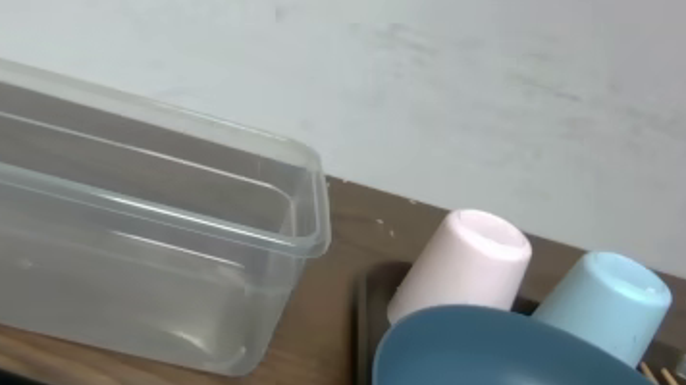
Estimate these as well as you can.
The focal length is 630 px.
**Question:** Find the depth of the spot at pixel (x=355, y=362). (in cm) Tell me briefly.
**Answer:** 38.8cm from the camera.

**Question:** What depth would a depth sensor at the camera report for the spot at pixel (x=656, y=39) (cm)? Tell me briefly.
**Answer:** Looks like 59.7cm.

**Question:** How far is the spot at pixel (x=27, y=133) from where the picture was taken (cm)? Tell me briefly.
**Answer:** Around 38.0cm.

**Question:** please estimate depth for the spot at pixel (x=384, y=210)
(in cm) Tell me briefly.
**Answer:** About 60.3cm.

**Question:** What's the distance to the spot at pixel (x=147, y=25) from the camera position (cm)? Answer in a sentence.
**Answer:** The camera is 56.2cm from the spot at pixel (x=147, y=25).

